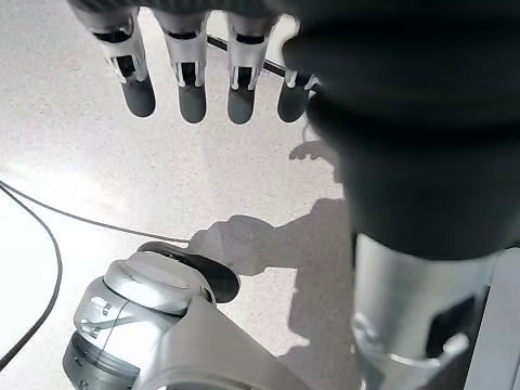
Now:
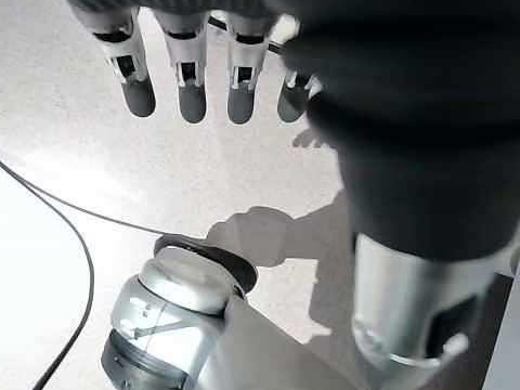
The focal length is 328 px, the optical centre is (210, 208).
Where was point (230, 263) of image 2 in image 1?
[211, 271]
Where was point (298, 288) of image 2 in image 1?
[280, 297]
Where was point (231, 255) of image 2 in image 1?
[213, 263]
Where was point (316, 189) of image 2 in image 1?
[298, 198]
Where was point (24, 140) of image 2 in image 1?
[7, 146]
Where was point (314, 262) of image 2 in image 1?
[295, 271]
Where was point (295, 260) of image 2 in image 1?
[276, 269]
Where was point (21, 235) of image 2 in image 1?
[0, 241]
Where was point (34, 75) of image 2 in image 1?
[19, 83]
